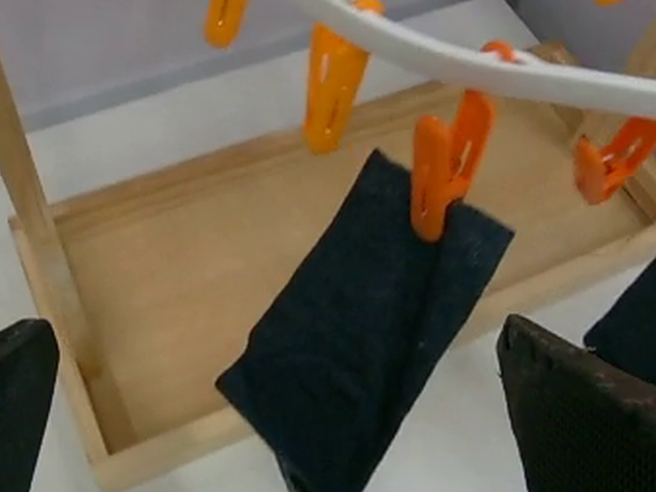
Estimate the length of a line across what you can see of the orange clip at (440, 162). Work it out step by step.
Real size: about 2.4 cm
Edges: (413, 152), (475, 175)
Size in the image = sqrt((475 - 413)^2 + (175 - 152)^2) = 66 px
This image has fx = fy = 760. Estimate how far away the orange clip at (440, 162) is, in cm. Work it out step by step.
Depth = focal length * real size / size in the image = 760 * 2.4 / 66 = 27.6 cm
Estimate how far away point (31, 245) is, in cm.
42.4
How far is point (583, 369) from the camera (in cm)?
11.0
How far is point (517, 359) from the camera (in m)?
0.137
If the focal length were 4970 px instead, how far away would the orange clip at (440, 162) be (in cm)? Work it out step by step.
Depth = focal length * real size / size in the image = 4970 * 2.4 / 66 = 180.7 cm
